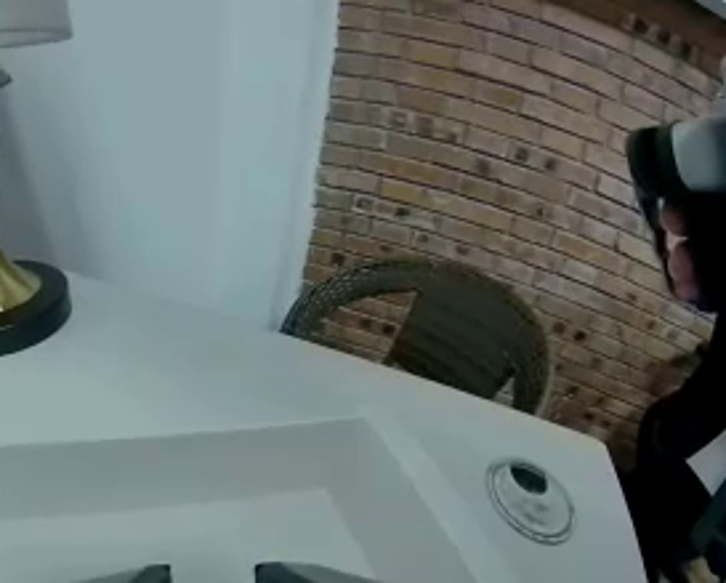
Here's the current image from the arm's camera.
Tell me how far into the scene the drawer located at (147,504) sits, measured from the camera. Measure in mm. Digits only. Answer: 148
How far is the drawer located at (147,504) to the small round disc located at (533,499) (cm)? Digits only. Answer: 24.4
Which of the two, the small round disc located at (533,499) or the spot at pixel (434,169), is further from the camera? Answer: spot at pixel (434,169)
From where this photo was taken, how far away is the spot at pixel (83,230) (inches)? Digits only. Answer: 18.1
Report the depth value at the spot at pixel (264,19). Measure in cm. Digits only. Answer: 81.6
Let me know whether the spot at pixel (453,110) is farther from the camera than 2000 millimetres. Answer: no
